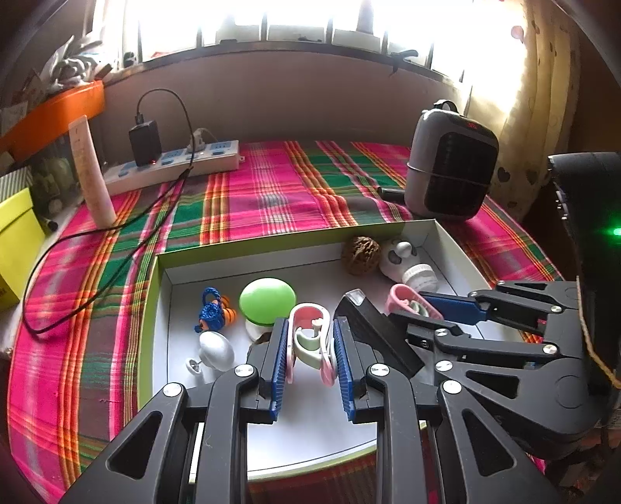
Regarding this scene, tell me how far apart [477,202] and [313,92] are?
39.8 centimetres

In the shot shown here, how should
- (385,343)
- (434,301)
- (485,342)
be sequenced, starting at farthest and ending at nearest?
(434,301) → (385,343) → (485,342)

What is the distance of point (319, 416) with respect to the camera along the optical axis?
11.7 cm

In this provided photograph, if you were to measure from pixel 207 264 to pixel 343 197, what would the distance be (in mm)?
170

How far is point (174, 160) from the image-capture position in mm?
294

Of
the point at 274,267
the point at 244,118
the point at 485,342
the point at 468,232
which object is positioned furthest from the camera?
the point at 244,118

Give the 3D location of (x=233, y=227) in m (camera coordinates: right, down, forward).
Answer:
(-0.075, -0.035, 0.224)

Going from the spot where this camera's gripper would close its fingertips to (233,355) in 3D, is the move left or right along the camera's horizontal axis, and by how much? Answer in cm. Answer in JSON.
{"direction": "left", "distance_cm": 4.5}

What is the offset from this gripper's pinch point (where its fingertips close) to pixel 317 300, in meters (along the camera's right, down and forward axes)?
(0.005, -0.008, 0.043)

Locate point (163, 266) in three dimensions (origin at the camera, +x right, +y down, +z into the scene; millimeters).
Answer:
(-109, 2, 155)

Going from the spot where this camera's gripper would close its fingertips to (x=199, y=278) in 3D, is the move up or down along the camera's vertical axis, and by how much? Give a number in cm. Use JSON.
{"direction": "up", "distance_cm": 2.3}

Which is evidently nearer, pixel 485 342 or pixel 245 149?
pixel 485 342

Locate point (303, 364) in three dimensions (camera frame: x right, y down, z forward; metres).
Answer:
(-0.004, 0.063, 0.140)

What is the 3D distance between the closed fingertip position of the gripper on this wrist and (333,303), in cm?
4.6

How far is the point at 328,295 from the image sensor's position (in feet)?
0.581

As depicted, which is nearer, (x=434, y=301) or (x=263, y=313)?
(x=263, y=313)

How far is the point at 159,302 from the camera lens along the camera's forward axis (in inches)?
5.46

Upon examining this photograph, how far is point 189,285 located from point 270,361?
0.122 m

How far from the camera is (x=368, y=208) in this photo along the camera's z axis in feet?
0.864

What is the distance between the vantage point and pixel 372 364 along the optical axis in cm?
8.0

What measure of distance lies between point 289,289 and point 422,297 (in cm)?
9.5

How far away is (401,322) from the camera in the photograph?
0.143 metres

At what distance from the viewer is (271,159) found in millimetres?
353

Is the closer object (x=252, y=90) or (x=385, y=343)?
(x=385, y=343)

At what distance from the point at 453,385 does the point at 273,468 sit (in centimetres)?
10.2

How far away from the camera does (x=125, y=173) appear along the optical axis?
273mm

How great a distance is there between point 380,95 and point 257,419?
0.613m
